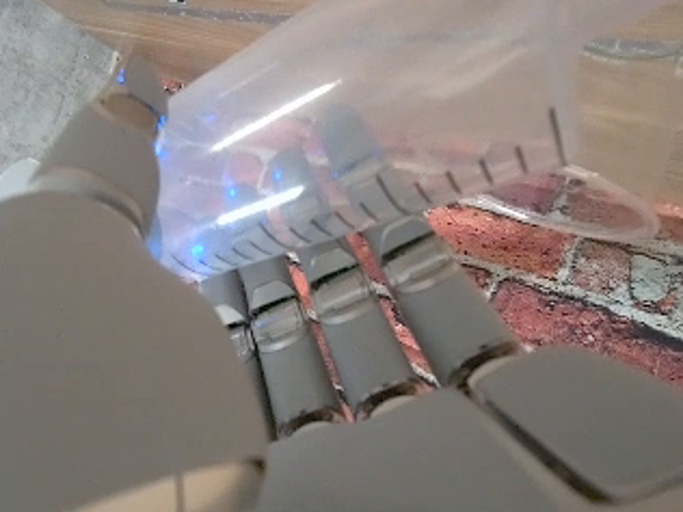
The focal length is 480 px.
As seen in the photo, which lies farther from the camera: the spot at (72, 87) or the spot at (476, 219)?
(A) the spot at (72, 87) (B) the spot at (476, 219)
(A)
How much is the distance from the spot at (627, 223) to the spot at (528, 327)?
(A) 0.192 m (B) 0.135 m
(B)
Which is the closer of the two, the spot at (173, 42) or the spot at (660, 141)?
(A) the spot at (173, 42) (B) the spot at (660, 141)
(B)
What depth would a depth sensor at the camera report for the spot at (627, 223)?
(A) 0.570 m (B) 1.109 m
(A)
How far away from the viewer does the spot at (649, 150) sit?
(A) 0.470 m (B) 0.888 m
(A)
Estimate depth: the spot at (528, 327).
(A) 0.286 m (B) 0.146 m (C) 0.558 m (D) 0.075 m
(C)
